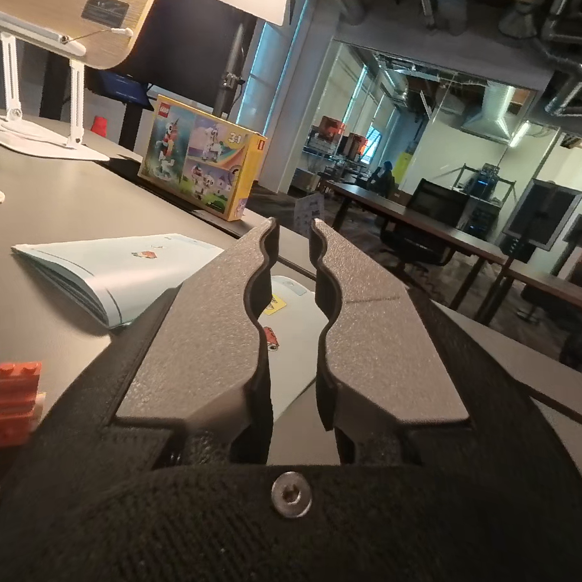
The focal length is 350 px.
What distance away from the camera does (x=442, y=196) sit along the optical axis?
300.8cm

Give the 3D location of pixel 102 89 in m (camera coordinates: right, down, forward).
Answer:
(-0.832, -0.899, 1.449)

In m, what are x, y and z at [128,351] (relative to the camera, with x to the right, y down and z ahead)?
(-0.036, 0.012, 0.080)

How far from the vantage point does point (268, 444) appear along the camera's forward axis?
20.2 cm

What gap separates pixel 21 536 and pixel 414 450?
6.1cm

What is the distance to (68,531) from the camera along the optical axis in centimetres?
5.1

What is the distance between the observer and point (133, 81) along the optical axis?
161.6 centimetres

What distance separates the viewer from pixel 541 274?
216.2cm

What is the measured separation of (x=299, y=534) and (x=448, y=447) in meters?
0.029

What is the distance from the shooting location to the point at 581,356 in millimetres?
1668

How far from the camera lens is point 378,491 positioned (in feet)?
0.177

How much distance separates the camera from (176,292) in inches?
3.78

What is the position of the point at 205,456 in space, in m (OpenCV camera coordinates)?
(-0.014, 0.027, 0.062)

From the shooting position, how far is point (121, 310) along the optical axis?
0.242 m

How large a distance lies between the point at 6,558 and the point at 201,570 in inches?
1.10
